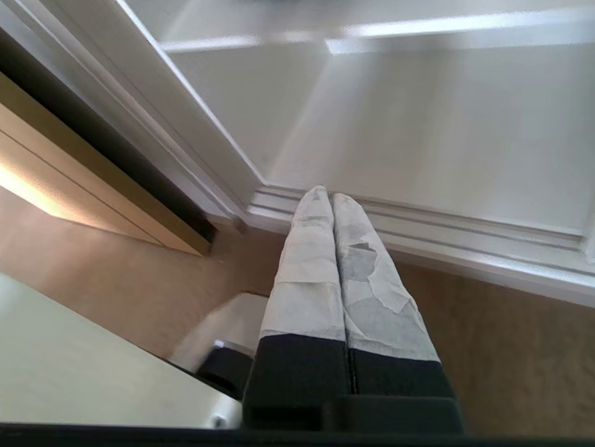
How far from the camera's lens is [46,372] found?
0.233m

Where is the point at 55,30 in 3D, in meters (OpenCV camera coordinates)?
(-0.384, -0.305, 0.621)

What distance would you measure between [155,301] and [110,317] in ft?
0.520

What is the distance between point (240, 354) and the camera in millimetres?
665

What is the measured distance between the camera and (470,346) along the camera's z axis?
0.782m

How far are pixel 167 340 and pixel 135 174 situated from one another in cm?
44.1

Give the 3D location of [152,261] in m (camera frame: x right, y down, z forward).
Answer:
(-0.445, 0.116, 1.208)

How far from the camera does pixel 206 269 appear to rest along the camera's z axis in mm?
1117

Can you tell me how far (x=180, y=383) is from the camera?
32.5cm

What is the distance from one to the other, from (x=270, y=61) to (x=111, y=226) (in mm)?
700

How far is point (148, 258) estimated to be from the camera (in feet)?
4.005

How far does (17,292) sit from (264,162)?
86.6 centimetres

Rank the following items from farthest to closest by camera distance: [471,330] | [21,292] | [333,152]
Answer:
[333,152]
[471,330]
[21,292]

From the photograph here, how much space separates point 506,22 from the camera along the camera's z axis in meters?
0.441

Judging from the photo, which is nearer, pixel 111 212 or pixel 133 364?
pixel 133 364

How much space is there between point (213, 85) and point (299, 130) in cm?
31.9

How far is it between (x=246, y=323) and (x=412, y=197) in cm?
46.5

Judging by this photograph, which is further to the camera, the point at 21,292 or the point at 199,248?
the point at 199,248

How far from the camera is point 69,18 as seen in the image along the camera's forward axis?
61.6cm

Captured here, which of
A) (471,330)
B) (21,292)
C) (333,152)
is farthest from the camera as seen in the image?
(333,152)

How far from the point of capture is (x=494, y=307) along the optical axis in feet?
2.615

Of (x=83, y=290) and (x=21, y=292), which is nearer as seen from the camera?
(x=21, y=292)

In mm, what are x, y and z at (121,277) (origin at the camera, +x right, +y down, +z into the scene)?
(-550, 167, 1229)
